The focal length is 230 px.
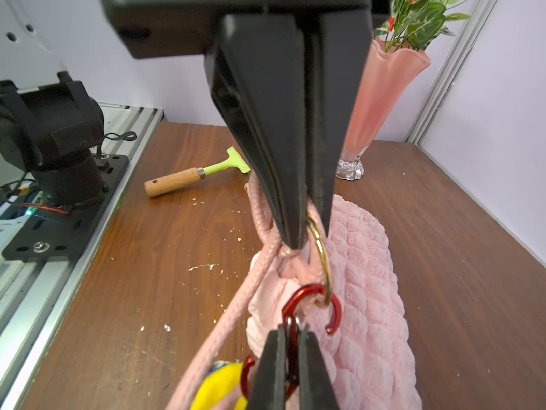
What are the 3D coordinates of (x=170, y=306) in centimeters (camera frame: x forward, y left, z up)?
(27.3, 11.9, -11.1)

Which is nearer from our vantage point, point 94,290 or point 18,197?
point 94,290

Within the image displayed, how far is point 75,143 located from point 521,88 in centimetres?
80.7

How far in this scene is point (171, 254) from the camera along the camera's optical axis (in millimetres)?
325

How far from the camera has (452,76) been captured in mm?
606

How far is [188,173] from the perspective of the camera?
1.361 feet

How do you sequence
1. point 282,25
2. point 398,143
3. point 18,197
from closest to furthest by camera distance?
point 282,25
point 18,197
point 398,143

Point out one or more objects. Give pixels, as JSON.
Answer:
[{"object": "red carabiner clasp", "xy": [303, 291]}, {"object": "pink stitched rope strap", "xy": [229, 319]}, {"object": "pink fluted glass vase", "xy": [382, 96]}, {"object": "thin gold-coloured metal ring", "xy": [326, 262]}]

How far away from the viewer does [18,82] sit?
24.2 cm

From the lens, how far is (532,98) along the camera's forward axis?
44.7 centimetres

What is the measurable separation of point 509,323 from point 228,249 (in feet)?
1.375

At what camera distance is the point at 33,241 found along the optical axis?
0.298 meters

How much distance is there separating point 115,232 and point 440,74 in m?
0.831

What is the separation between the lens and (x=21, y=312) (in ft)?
0.836

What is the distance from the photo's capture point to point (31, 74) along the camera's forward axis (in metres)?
0.249

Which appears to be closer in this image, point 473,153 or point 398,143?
point 473,153

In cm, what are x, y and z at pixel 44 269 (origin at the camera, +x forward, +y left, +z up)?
(28.7, 27.3, -7.2)

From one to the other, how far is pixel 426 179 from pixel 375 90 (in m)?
0.359
